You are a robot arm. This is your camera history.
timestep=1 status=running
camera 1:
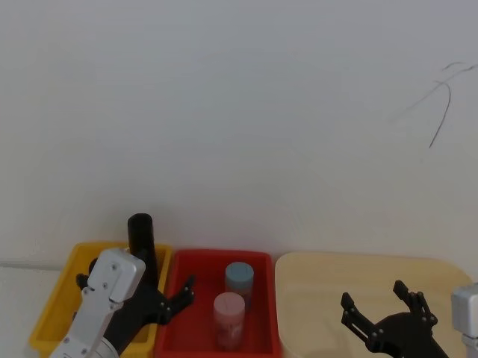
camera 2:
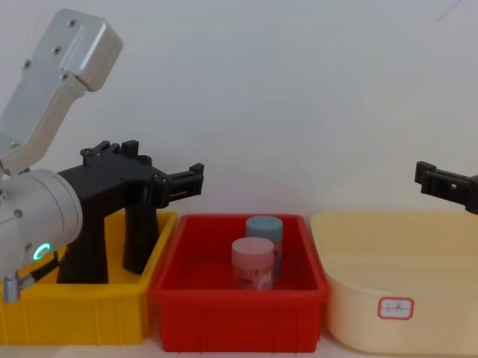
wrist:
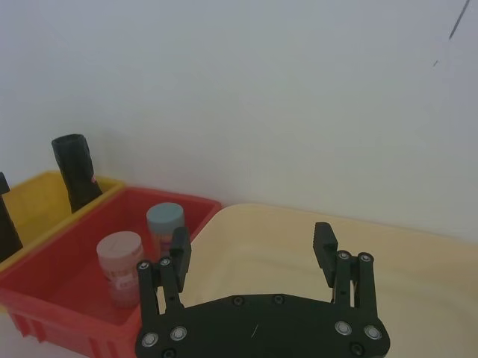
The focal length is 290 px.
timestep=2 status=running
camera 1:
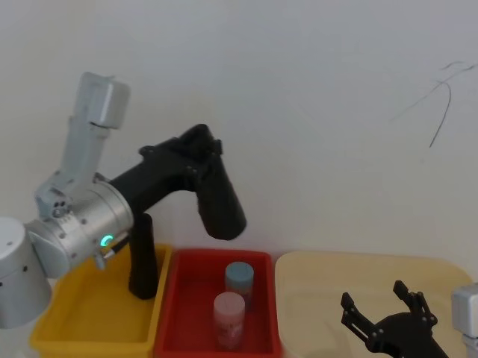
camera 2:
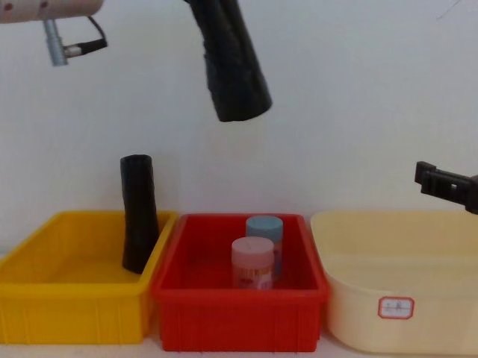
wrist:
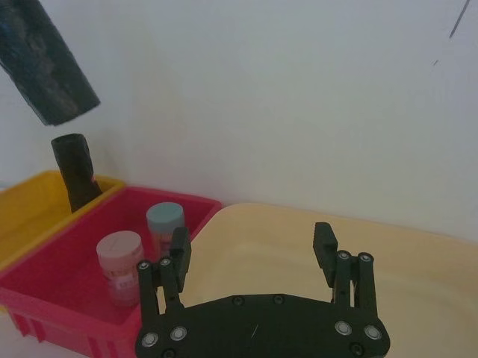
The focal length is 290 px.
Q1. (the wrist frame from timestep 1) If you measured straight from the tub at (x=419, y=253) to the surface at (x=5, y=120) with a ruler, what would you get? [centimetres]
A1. 72.6 cm

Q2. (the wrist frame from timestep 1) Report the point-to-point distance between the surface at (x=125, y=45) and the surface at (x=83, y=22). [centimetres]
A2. 7.2 cm

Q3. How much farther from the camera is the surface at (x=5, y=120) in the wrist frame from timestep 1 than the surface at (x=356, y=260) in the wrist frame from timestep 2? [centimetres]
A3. 40.2 cm

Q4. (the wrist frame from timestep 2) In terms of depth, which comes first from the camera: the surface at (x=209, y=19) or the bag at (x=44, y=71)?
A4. the bag at (x=44, y=71)

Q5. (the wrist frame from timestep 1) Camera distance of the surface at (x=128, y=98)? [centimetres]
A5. 44.4 cm

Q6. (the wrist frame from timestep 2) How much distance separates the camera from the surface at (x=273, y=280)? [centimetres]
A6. 39.0 cm

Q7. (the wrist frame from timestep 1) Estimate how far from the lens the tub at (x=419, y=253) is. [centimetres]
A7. 37.1 cm

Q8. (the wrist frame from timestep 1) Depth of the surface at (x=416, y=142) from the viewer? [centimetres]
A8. 33.5 cm

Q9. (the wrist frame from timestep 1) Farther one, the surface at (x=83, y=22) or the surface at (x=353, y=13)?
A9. the surface at (x=83, y=22)

